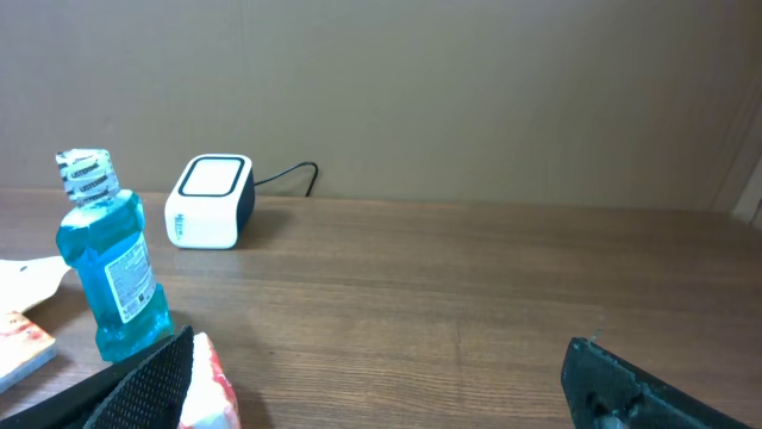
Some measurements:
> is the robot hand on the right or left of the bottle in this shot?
Right.
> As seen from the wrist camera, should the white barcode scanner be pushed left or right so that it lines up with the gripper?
Right.
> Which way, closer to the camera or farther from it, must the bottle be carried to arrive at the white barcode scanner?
Farther.
